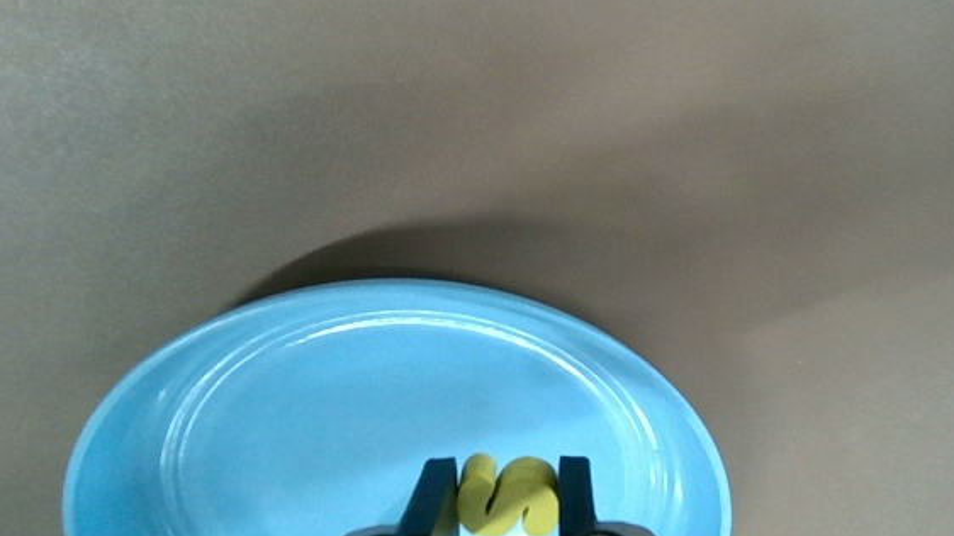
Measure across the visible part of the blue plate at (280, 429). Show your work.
Real size ≈ 16.7 cm
Edge pixels: (68, 469), (686, 403)
Size in the image = √((686 − 68)² + (469 − 403)²) = 622 px
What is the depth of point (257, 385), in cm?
19.0
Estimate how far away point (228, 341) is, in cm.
17.6
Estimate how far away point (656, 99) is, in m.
0.17
